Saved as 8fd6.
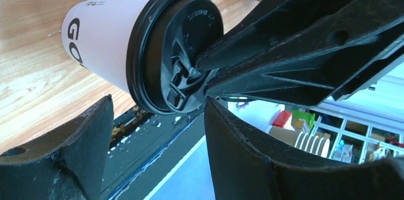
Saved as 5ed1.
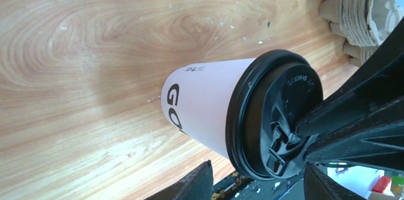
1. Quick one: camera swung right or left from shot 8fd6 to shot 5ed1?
Left.
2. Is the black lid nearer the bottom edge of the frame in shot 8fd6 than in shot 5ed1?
No.
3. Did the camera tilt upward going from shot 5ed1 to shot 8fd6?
No.
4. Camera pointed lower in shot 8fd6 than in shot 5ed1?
Yes.
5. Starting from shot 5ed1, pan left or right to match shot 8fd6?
Right.
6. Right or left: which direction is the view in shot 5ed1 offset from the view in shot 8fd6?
Left.
